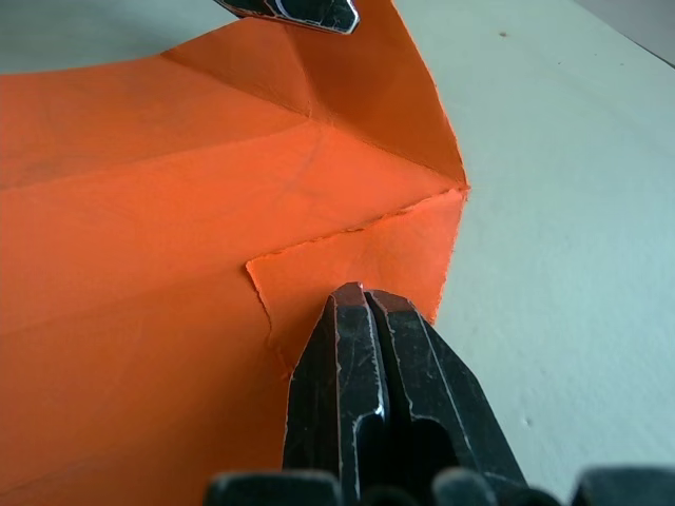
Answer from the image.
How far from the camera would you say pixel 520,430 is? Around 9.6 centimeters
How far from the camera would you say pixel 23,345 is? Around 9.1 centimeters
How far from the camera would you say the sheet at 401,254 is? Around 11.5 centimeters
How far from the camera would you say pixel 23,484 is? Around 7.7 centimeters
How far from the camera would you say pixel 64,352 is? Around 9.1 centimeters
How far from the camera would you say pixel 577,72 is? Around 17.8 centimeters
